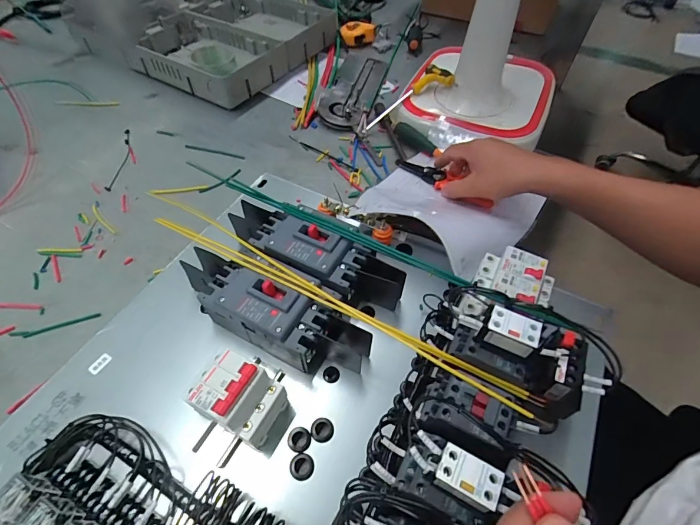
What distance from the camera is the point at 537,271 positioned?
0.388 metres

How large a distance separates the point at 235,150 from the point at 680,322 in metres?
1.330

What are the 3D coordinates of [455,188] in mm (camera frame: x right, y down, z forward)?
(147, -103, 519)

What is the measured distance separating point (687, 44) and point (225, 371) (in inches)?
112.00

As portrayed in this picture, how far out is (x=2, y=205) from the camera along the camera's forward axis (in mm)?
560

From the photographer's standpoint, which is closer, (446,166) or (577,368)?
(577,368)

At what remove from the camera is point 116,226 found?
0.537 m

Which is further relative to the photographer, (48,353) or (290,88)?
(290,88)

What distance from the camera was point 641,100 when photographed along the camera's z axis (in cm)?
114.5

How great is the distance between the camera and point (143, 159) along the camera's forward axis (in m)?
0.626

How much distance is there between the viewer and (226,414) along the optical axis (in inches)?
12.04

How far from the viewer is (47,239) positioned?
0.523 meters

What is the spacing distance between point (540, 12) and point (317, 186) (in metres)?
0.717

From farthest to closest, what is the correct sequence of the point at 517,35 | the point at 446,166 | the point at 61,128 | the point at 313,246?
the point at 517,35, the point at 61,128, the point at 446,166, the point at 313,246

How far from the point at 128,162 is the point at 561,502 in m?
0.705

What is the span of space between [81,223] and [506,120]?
66.4cm

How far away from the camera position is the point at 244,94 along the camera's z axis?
70.1 centimetres

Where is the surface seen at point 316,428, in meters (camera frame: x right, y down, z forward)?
(-0.033, 0.162, 0.364)

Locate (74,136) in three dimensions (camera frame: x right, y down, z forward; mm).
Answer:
(-486, -223, 659)

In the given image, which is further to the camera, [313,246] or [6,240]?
[6,240]

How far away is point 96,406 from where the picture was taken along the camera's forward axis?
37.7 cm

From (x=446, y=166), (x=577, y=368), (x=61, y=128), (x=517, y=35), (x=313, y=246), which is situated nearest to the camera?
(x=577, y=368)

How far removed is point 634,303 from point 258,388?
1.264 m
